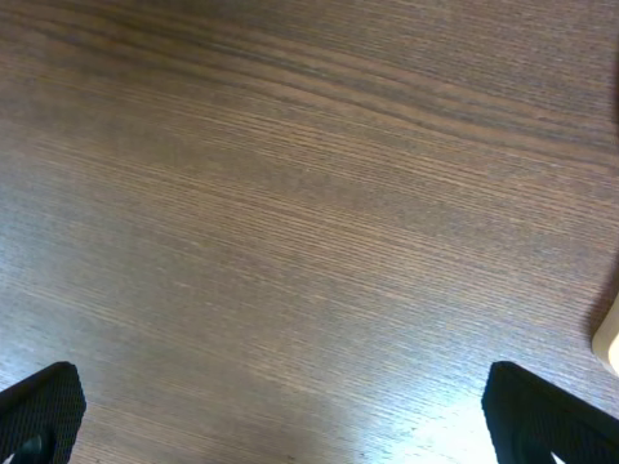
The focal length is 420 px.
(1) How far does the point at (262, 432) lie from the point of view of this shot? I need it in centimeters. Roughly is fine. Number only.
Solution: 28
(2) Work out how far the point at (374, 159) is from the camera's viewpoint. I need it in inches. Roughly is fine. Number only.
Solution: 10
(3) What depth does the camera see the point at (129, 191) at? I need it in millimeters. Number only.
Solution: 271
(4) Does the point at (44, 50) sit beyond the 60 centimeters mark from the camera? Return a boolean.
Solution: False
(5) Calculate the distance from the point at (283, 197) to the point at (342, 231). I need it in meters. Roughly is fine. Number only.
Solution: 0.04
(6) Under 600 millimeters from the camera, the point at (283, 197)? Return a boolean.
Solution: True
